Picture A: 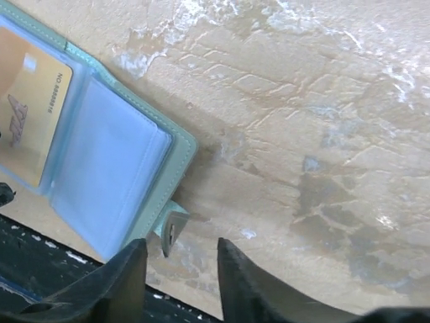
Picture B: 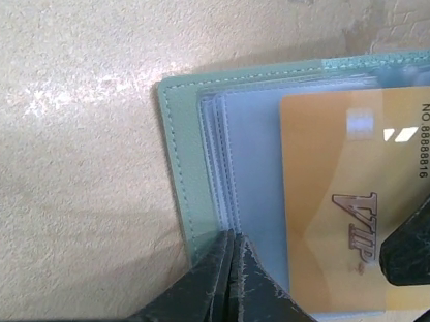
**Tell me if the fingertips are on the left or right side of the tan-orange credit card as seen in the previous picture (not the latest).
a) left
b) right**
b

